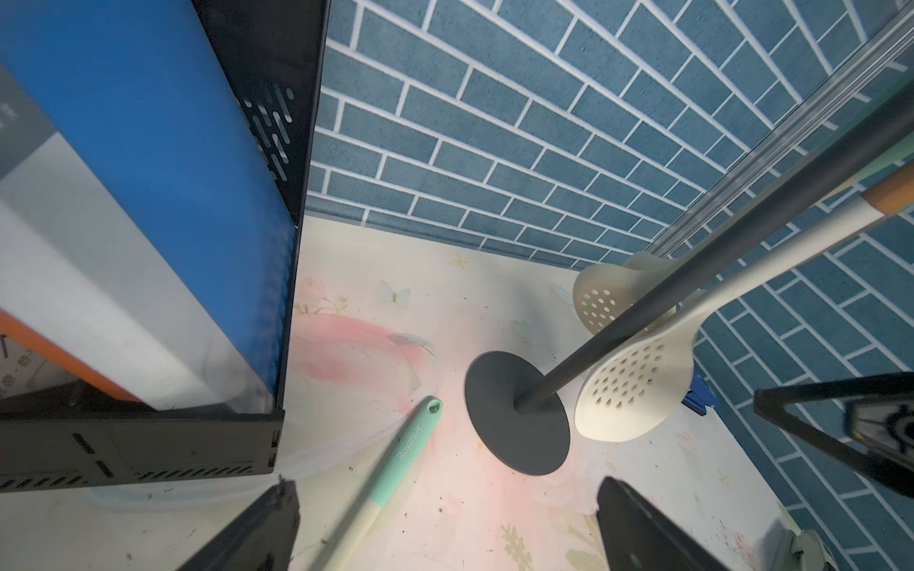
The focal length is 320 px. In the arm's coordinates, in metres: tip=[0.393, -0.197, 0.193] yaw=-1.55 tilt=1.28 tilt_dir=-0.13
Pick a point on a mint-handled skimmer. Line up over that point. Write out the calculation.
Mint-handled skimmer: at (411, 445)
Where the gripper would land: below the image
Gap right in the image ≈ 0.051 m
Gap up in the image ≈ 0.085 m
Image right, in the arm's axes = (cos(yaw), sin(yaw)) = (cos(-1.55), sin(-1.55)) = (0.021, -1.000)
Image up, in the arm's axes = (-sin(yaw), cos(yaw)) = (1.000, 0.021)
Move = gap right × image right + gap up × image up = 0.051 × (0.021, -1.000) + 0.085 × (1.000, 0.021) = (0.086, -0.049) m
Goal = tip + move = (0.393, -0.197) + (0.086, -0.049) = (0.479, -0.246) m
Distance to move = √(0.086² + (-0.049)²) = 0.099 m
Lined up before the move (within 0.02 m)? 0.099 ≥ 0.02, so no
